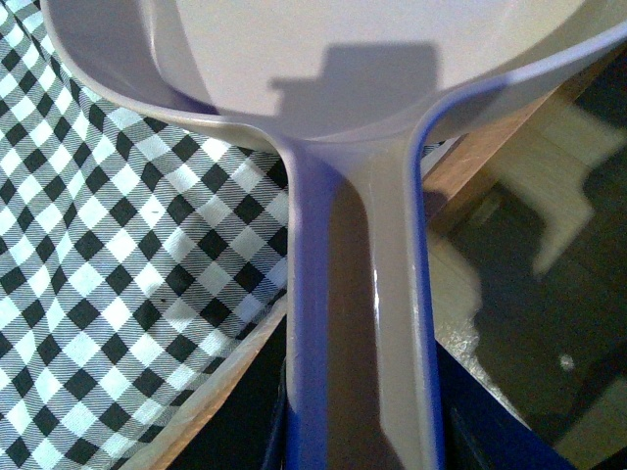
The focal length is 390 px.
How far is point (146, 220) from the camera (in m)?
0.164
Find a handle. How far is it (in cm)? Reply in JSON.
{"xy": [364, 396], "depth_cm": 8.2}
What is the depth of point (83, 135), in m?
0.181
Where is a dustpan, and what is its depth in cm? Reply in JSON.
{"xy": [343, 87], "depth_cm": 16.1}
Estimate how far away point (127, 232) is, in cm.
16.6
